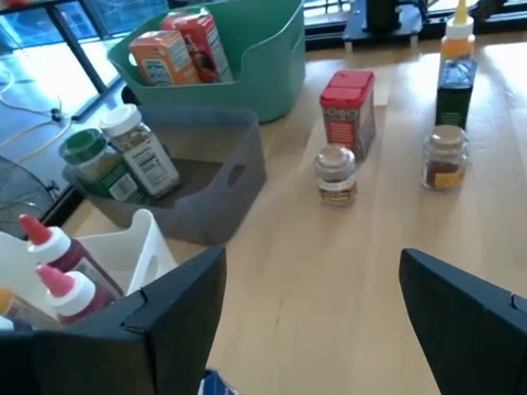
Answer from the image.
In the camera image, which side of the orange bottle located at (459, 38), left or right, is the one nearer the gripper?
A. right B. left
B. left
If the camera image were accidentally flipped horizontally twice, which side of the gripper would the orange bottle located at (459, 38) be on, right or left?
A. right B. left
A. right
